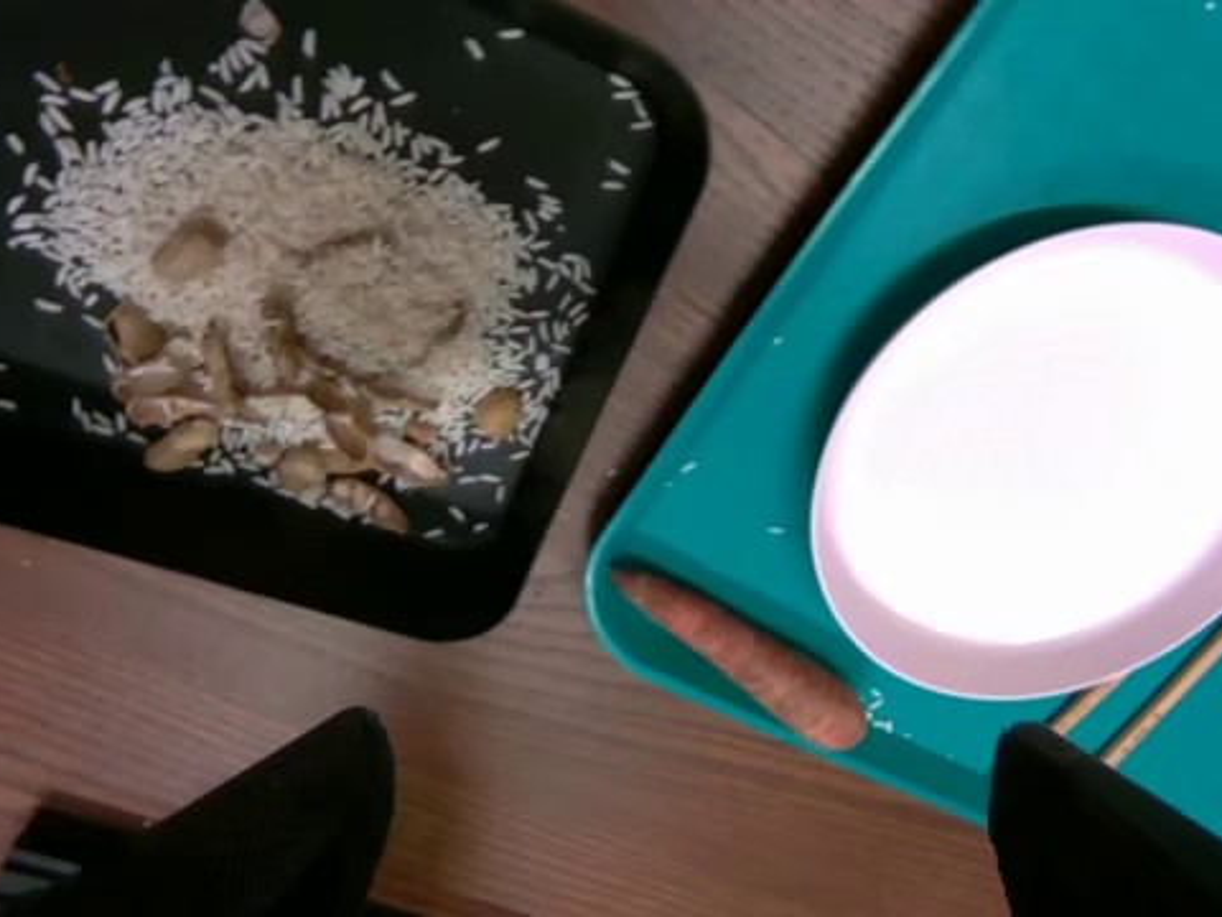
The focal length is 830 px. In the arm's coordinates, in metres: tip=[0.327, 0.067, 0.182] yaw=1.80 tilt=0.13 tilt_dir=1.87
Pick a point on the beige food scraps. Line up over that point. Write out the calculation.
Beige food scraps: at (314, 281)
Going straight down, the gripper lands at: (623, 339)
Offset right in the image ≈ -0.087 m
Offset up in the image ≈ 0.015 m
Image right, in the arm's axes = (cos(yaw), sin(yaw)) = (cos(1.80), sin(1.80)) = (-0.227, 0.974)
Image up, in the arm's axes = (-sin(yaw), cos(yaw)) = (-0.974, -0.227)
Move = offset right * image right + offset up * image up = -0.087 * (-0.227, 0.974) + 0.015 * (-0.974, -0.227) = (0.005, -0.088) m
New position = tip + move = (0.327, 0.067) + (0.005, -0.088) = (0.332, -0.021) m
Distance to move = sqrt(0.005^2 + (-0.088)^2) = 0.088 m
Lined up to begin with (within 0.02 m)? 0.088 >= 0.02, so no
